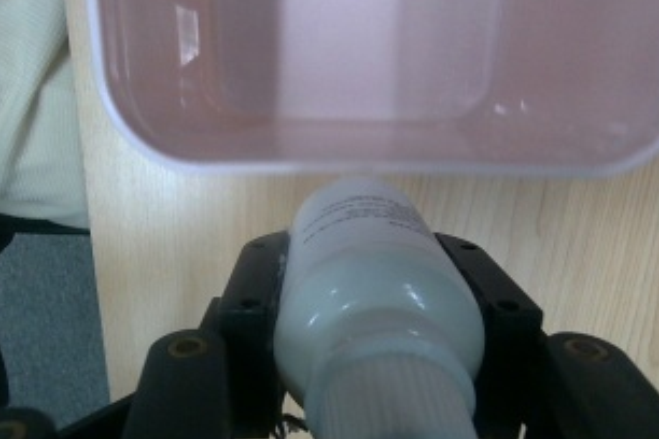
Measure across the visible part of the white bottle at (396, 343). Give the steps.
True span ~ 3.3 cm
Endpoints: (274, 346), (483, 342)
Span in the image = sqrt((483 - 274)**2 + (346 - 342)**2) = 209 px
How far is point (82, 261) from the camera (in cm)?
88.4
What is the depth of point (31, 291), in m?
0.907
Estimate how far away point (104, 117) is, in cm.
24.0
